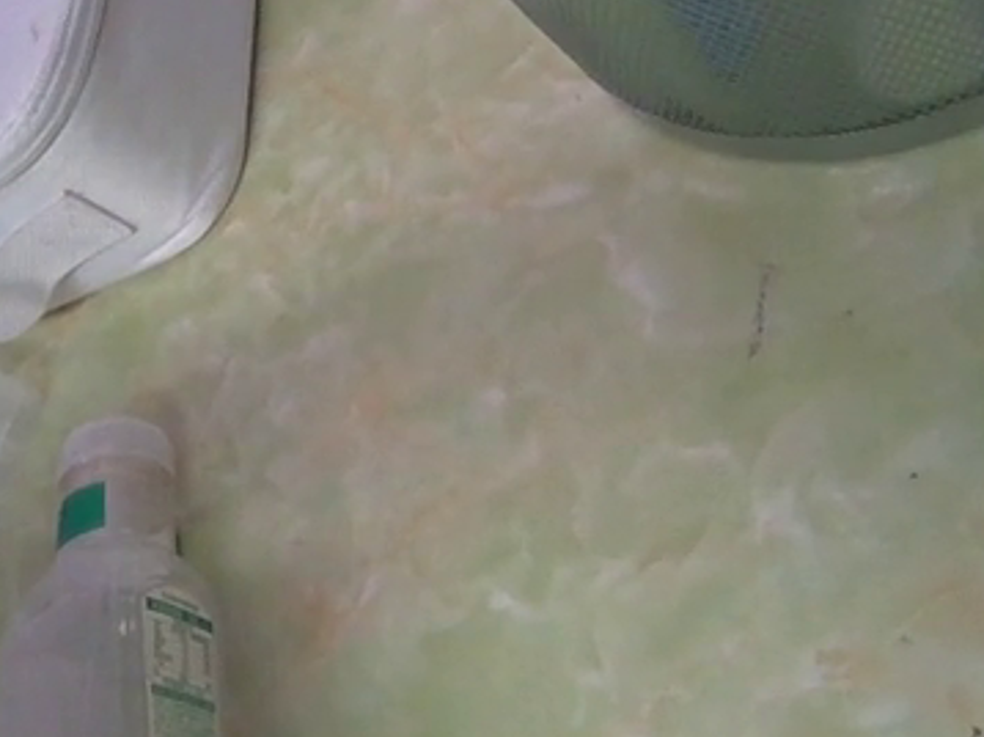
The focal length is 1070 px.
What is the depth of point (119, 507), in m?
0.357
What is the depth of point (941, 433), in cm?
25.2
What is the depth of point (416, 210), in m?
0.380
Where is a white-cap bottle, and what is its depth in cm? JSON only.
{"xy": [105, 705], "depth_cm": 29.9}
